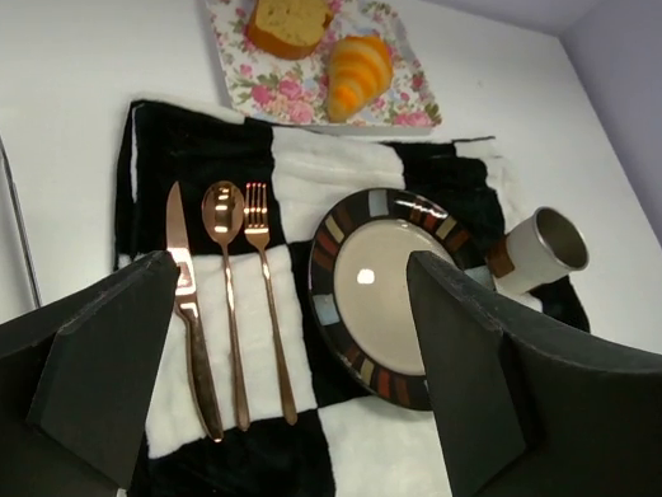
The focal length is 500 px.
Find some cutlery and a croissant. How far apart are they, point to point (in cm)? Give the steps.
Cutlery: at (187, 308), depth ≈ 40.1 cm
Croissant: at (360, 66), depth ≈ 58.7 cm
Gap in the image plane ≈ 29.4 cm
Depth gap = 58.7 - 40.1 = 18.6 cm
Straight-line distance = sqrt(gap in the image plane^2 + depth gap^2) = sqrt(29.4^2 + 18.6^2) = 34.8 cm
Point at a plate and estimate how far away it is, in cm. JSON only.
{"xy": [365, 240], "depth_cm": 50.7}
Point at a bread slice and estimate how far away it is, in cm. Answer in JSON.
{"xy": [292, 15], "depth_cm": 59.8}
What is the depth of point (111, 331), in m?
0.10
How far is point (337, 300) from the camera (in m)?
0.46
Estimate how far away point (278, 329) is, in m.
0.43
